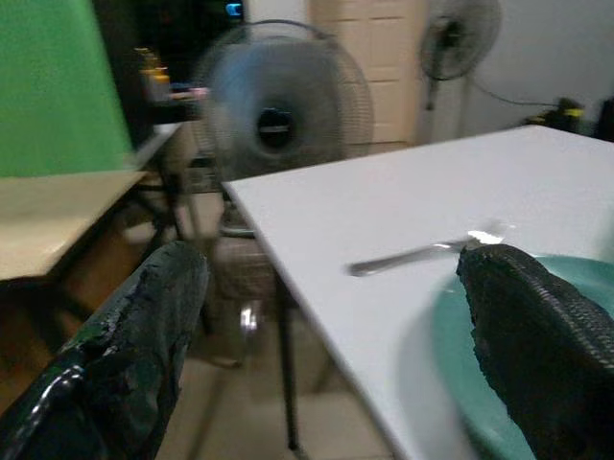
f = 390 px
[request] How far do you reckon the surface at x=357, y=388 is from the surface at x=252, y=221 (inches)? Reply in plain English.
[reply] About 11.1 in.
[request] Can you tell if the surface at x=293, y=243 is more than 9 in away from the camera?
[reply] Yes.
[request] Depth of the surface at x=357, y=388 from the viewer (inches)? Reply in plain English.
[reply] I'd say 10.2 in.
